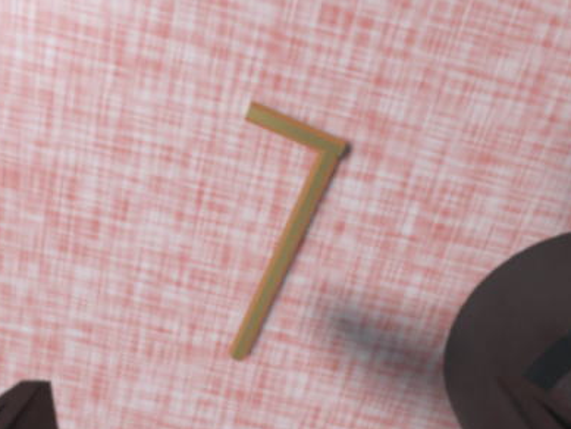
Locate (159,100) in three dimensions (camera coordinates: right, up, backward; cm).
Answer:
(-3.8, 3.4, -17.2)

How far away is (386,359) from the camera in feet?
0.636

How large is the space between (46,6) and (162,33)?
0.113ft

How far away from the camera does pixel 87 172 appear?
178 millimetres

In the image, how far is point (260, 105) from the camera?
0.169 meters

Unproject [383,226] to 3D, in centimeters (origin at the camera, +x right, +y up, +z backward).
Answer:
(3.1, -0.4, -18.1)

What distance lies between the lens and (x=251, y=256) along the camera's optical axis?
18.5cm

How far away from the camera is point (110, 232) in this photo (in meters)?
0.183

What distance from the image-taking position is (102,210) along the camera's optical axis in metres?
0.181

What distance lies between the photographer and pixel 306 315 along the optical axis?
190mm

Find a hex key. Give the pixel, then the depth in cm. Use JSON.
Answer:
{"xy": [297, 218], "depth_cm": 17.5}

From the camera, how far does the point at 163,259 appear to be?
0.185 metres
